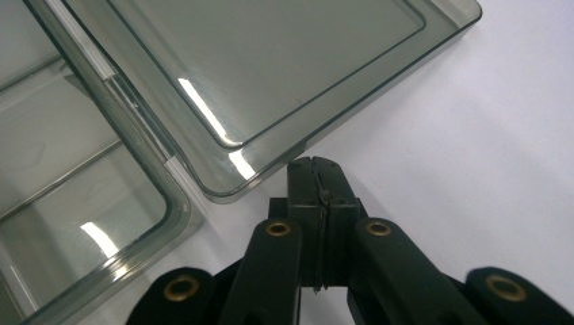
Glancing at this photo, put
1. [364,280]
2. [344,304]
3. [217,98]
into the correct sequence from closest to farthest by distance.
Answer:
[364,280]
[344,304]
[217,98]

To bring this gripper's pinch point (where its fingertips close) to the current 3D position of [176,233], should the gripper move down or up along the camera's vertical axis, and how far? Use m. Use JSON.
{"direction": "down", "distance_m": 0.019}

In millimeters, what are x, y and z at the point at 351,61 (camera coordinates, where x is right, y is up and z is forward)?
(28, 44, 129)

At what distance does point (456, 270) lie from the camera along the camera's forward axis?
0.107 metres

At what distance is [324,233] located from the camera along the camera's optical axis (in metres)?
0.077

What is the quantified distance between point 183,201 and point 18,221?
58 millimetres

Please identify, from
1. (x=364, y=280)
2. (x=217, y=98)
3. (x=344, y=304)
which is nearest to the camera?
(x=364, y=280)

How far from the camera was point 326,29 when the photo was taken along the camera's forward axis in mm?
133

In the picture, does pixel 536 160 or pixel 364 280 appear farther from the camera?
pixel 536 160

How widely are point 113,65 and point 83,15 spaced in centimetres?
2.8

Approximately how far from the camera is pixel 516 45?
13.4cm

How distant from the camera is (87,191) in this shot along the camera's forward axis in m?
0.109

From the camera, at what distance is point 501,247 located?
10.9 cm

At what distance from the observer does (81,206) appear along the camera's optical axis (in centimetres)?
10.8

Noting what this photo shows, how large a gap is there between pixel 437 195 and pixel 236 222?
0.078 meters

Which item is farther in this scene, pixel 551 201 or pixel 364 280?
pixel 551 201

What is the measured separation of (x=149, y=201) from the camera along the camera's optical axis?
10.9cm

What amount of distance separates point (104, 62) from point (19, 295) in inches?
3.57

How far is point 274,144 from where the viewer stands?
117mm

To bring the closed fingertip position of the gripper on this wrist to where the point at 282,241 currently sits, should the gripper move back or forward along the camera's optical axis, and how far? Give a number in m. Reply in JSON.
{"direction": "back", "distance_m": 0.046}

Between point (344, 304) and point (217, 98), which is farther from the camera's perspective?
point (217, 98)

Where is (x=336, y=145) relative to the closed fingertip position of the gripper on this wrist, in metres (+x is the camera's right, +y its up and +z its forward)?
(0.011, 0.013, 0.007)

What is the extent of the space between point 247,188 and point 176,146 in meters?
0.032

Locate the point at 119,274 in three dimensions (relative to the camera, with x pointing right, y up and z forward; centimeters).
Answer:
(-5.8, -3.9, 10.2)

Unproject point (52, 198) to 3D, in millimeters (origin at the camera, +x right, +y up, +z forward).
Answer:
(-87, -13, 108)

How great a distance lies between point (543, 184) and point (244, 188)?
4.67 inches

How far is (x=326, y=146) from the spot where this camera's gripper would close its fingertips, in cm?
1.6
